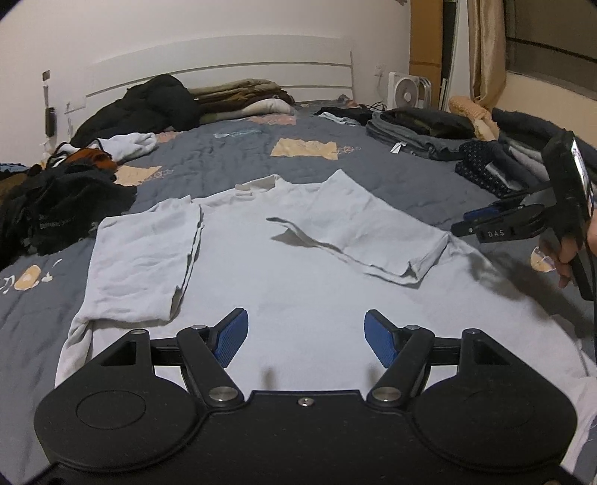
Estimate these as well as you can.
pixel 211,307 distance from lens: 26 cm.
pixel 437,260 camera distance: 33 cm.
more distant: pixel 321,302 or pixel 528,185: Pixel 528,185.
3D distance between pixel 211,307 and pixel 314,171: 44 cm.
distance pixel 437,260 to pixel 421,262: 3 cm.
